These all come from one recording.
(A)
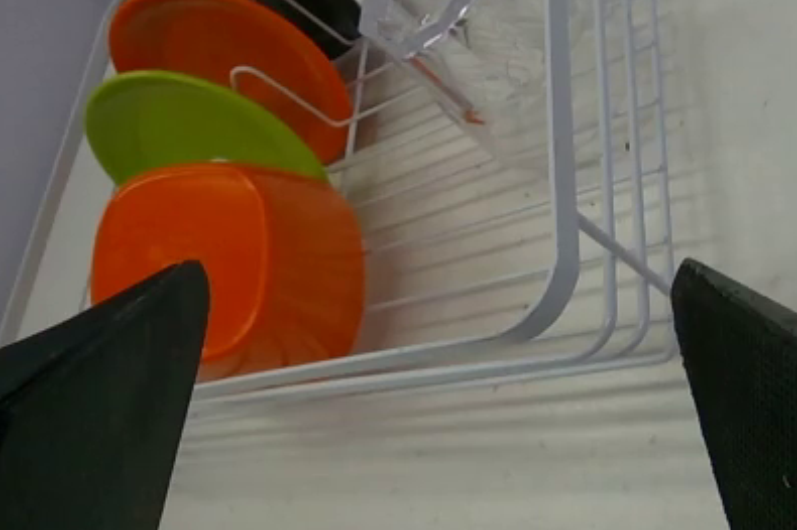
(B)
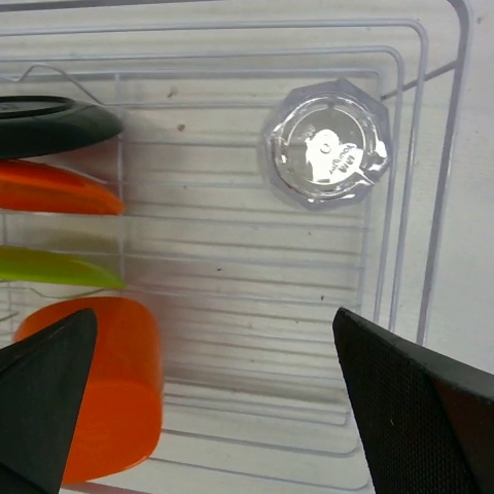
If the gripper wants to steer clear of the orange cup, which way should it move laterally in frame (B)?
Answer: right
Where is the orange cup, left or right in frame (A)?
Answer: left
